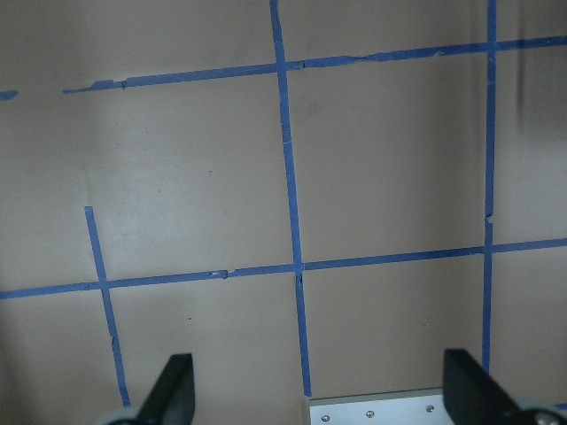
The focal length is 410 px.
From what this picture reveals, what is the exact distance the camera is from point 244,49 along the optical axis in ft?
1.513

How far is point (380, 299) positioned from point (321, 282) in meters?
0.080

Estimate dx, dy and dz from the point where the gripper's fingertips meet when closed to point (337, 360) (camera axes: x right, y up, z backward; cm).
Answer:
(5.7, -14.1, -39.1)

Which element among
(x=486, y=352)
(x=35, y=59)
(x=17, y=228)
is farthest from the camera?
(x=486, y=352)

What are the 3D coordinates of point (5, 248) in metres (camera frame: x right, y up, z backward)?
(-0.348, -0.045, -0.511)

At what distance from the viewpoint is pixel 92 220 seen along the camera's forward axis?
504 millimetres

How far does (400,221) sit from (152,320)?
340mm

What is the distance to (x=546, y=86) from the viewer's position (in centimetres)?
47.2

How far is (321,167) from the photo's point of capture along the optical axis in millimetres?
492

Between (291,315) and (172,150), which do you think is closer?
(172,150)

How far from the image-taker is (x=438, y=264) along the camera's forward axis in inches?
20.50

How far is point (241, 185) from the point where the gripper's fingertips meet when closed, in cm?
35.4

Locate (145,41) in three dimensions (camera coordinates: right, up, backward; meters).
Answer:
(-0.156, 0.191, -0.458)

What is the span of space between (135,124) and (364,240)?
0.306 metres

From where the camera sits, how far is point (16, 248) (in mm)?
511

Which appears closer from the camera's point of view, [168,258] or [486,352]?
[168,258]

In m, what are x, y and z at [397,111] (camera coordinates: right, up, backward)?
(0.130, 0.118, -0.478)

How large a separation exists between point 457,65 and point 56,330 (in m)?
0.594

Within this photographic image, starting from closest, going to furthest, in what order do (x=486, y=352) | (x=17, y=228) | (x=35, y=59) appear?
(x=35, y=59)
(x=17, y=228)
(x=486, y=352)

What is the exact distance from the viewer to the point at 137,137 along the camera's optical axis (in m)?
0.482

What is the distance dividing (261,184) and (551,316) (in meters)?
0.417

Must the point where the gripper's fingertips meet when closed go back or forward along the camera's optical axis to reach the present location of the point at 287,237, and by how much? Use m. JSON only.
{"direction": "forward", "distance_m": 0.351}

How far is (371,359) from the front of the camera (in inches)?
21.70

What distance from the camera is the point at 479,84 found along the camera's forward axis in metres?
0.472

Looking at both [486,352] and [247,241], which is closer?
[247,241]

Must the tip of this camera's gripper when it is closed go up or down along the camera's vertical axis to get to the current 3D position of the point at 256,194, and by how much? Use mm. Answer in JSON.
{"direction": "up", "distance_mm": 80}

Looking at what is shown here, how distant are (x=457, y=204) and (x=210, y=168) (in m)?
0.303
